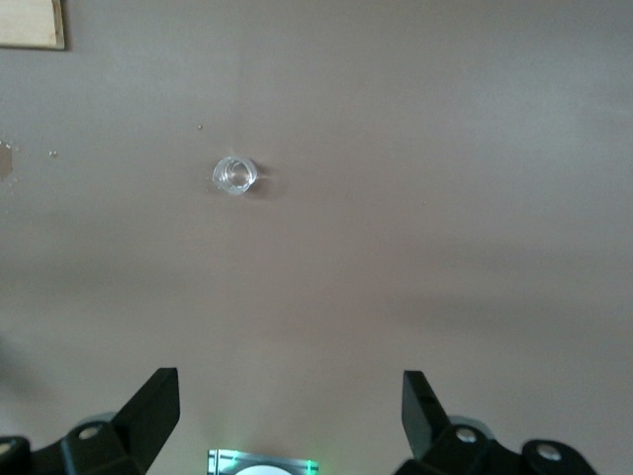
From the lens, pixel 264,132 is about 53.7cm away.
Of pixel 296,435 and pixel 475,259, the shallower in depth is pixel 475,259.
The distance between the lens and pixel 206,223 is 57.3cm.
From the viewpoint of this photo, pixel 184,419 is 66.4cm away.
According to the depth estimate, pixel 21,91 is 53.5cm from the camera.
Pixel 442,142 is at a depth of 53.3cm.
